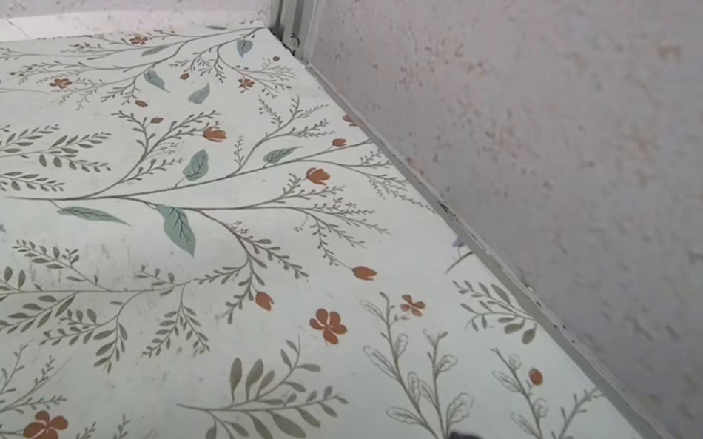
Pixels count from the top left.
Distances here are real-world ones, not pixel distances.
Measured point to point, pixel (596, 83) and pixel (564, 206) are 6.8 cm apart.
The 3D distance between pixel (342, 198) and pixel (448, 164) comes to 12.5 cm.
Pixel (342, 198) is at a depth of 31.0 cm.
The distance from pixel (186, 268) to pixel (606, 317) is 23.6 cm.
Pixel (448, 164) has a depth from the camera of 40.7 cm.
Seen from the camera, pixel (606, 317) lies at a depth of 33.3 cm.
